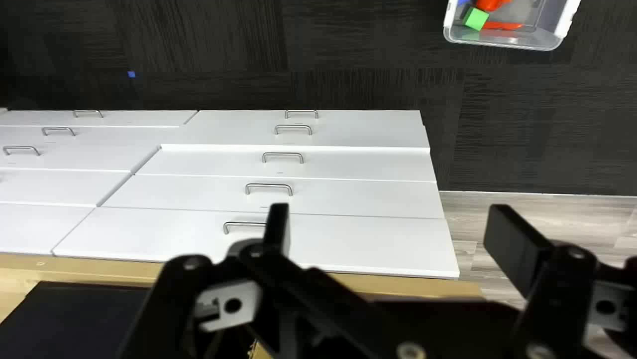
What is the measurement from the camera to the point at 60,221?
0.780 meters

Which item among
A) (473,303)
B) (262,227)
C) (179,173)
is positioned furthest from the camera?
(179,173)

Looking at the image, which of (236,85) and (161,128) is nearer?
(161,128)

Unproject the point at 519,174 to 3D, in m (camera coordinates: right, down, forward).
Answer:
(0.768, -0.024, 1.412)

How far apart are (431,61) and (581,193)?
31.90 inches

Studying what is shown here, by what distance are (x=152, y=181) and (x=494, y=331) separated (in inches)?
37.18

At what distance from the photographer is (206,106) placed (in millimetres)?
1421

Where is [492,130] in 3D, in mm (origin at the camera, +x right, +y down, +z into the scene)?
(626, -183, 1335)

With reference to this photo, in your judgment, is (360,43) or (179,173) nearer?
(179,173)

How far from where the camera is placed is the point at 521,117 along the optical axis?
4.244 feet

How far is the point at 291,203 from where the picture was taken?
31.48 inches

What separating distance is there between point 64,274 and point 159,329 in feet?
2.354

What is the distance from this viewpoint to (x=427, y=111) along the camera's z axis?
1.327 metres

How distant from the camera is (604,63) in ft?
3.819

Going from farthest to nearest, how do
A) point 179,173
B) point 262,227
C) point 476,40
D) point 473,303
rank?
point 476,40, point 179,173, point 262,227, point 473,303

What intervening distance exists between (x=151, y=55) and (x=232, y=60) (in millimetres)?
306

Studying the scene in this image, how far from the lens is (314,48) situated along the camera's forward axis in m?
1.250

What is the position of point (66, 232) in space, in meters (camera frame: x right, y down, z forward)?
(-0.521, 0.105, 0.748)

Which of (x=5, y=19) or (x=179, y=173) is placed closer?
(x=179, y=173)

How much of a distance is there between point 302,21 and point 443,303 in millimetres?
1248

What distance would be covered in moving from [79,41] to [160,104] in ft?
1.121

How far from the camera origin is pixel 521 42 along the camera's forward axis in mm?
1062

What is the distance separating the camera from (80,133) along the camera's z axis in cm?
119.3
